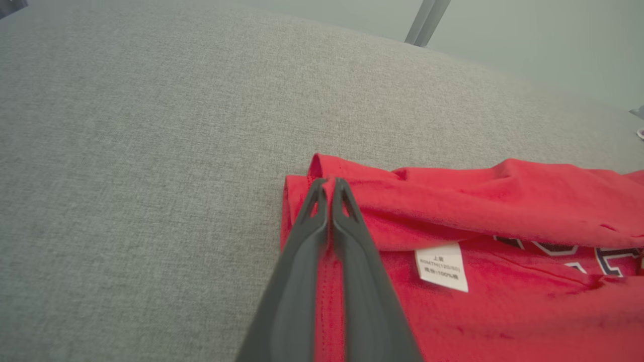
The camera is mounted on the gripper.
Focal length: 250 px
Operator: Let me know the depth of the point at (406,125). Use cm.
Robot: 21.4 cm.
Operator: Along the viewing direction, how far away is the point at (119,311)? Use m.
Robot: 0.106 m.
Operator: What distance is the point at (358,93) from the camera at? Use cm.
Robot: 22.7 cm.
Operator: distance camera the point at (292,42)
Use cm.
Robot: 25.9 cm.
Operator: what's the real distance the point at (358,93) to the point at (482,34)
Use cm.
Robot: 65.3 cm.
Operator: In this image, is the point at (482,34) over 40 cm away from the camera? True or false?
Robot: True.
